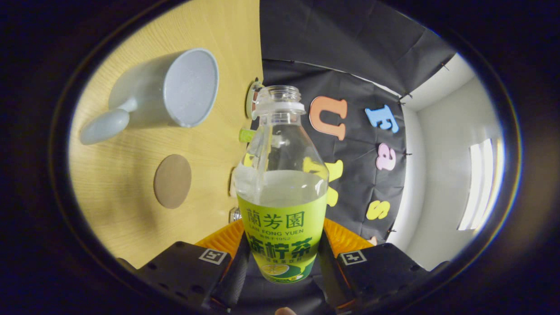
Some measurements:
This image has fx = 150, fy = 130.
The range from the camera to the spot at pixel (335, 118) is 903 mm.
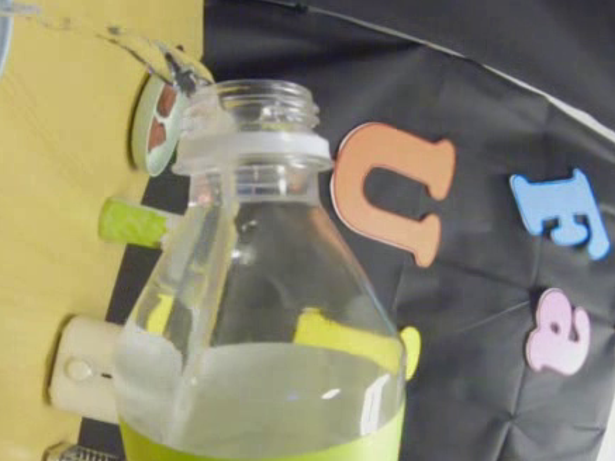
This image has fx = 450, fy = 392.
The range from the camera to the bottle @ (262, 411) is 70 mm.
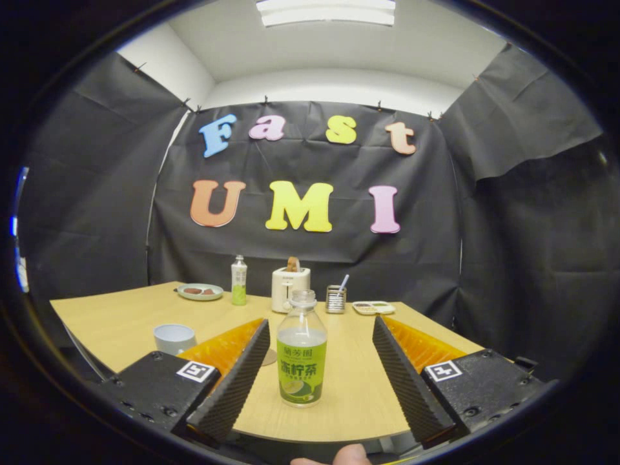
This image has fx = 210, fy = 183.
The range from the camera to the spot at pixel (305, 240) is 1008 mm.
